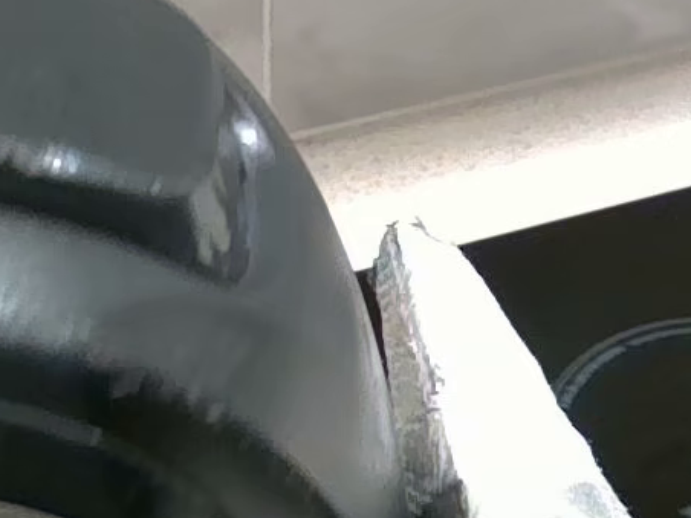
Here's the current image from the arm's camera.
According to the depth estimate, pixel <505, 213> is 22 in from the camera.
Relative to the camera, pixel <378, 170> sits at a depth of 22 in.
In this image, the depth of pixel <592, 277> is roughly 21 in.
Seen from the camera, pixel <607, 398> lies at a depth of 19 in.
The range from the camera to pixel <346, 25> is 19 in.
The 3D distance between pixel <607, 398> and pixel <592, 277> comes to 3 in.
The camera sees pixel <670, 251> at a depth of 22 in.
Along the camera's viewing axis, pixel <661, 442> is 18 in out.
